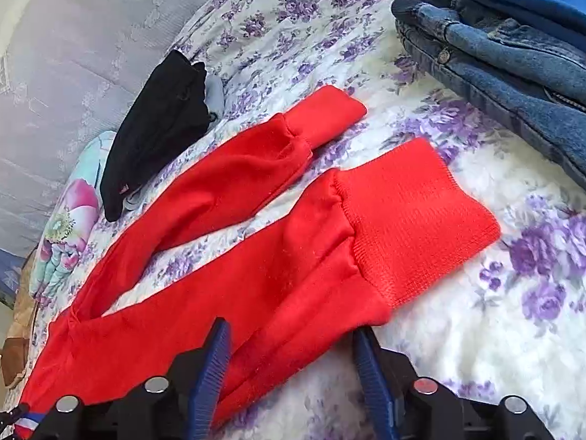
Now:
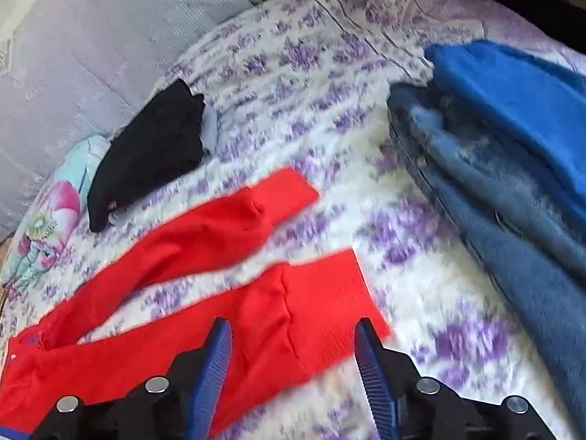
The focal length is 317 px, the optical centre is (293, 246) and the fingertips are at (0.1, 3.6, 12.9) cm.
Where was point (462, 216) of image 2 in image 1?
[508, 96]
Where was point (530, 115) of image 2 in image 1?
out of view
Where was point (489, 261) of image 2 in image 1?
[557, 139]
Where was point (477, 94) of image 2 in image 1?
out of view
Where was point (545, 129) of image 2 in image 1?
[571, 0]
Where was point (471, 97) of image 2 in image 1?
out of view
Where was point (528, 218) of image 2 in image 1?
out of view
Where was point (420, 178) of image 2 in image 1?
[446, 72]
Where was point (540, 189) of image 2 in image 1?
out of view
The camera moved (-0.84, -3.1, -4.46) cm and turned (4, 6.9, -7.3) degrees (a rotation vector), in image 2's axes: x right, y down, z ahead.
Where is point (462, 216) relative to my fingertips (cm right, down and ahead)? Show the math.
Same point in image 1: (508, 96)
Lens distortion: too large to triangulate
Depth ≈ 16.8 cm
Right of the camera ≈ 10.1 cm
Down from the camera ≈ -1.8 cm
Offset = (right, down, depth) - fingertips = (10.1, -1.8, 16.8) - (0.1, 3.6, 12.9) = (10.0, -5.4, 3.9) cm
Between the fingers? no
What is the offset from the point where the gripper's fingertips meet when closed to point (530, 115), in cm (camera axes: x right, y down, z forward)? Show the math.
Same point in image 1: out of view, so can't triangulate
Depth ≈ 16.1 cm
Right of the camera ≈ 16.7 cm
Down from the camera ≈ -9.2 cm
Offset = (right, down, depth) - fingertips = (16.7, -9.2, 16.1) - (0.1, 3.6, 12.9) = (16.6, -12.8, 3.2) cm
Between the fingers? no
